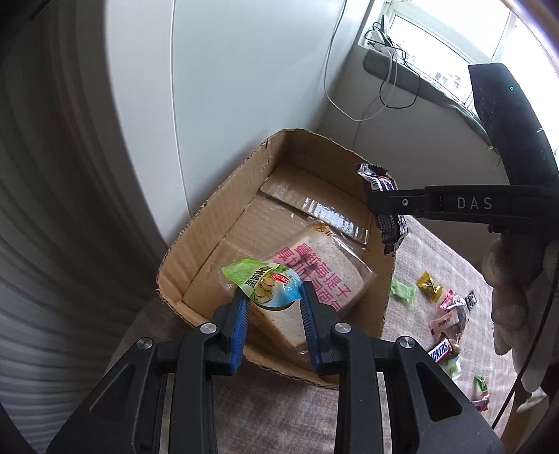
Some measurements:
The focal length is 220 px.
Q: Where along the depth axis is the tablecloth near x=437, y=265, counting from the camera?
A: Around 10.9 inches.
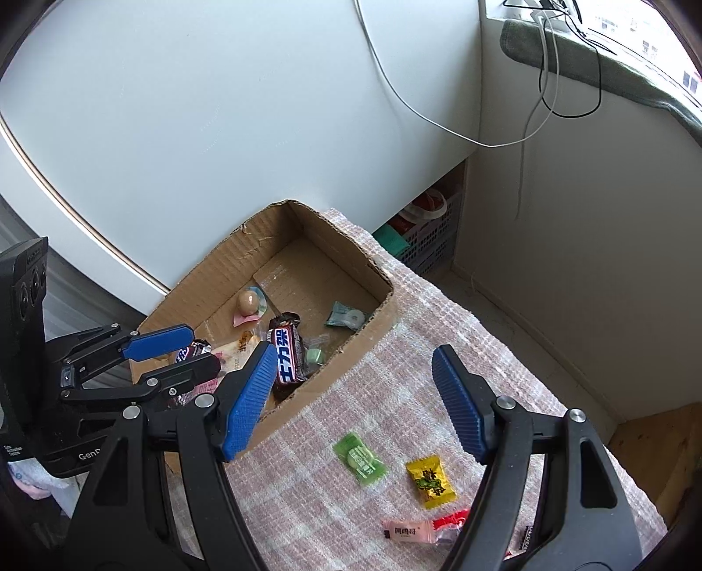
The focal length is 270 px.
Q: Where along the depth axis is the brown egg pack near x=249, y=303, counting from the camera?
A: Around 10.7 inches.
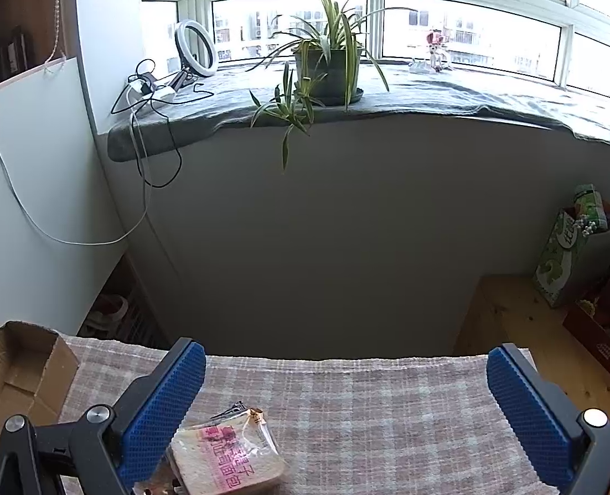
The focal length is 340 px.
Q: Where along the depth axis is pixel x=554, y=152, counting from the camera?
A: Around 23.5 inches.
